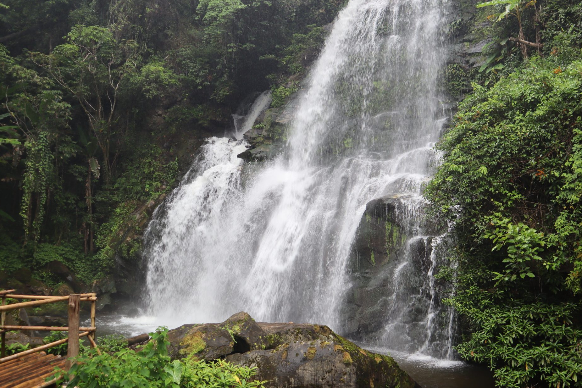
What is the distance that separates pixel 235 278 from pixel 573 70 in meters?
9.92

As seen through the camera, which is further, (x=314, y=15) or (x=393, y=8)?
(x=314, y=15)

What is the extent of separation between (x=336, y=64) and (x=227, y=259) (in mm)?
9056

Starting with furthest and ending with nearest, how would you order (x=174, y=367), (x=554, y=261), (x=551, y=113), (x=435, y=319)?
(x=435, y=319) > (x=551, y=113) > (x=554, y=261) > (x=174, y=367)

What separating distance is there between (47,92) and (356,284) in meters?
13.2

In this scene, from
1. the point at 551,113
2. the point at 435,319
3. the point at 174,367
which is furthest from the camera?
the point at 435,319

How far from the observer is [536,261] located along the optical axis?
7.00 metres

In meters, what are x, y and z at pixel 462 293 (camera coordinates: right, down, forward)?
(2.96, 1.72, 7.47)

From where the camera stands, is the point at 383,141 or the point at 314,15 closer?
the point at 383,141

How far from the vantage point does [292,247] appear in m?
12.2

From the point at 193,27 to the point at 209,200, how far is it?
424 inches

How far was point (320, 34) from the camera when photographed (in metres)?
19.5

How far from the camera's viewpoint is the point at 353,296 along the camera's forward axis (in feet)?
33.6

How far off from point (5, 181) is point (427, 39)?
55.7 ft

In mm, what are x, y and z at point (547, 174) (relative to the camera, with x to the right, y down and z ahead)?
(4106, -317, 6895)

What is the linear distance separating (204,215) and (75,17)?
1177cm

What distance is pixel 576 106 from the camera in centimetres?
698

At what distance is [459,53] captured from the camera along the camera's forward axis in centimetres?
1511

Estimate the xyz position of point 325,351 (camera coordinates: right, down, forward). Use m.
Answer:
(0.49, 2.24, 6.19)

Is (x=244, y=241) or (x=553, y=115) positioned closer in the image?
(x=553, y=115)

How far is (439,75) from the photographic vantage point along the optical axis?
49.9ft

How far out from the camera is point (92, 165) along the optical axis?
17744 millimetres

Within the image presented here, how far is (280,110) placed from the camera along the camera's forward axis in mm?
17865
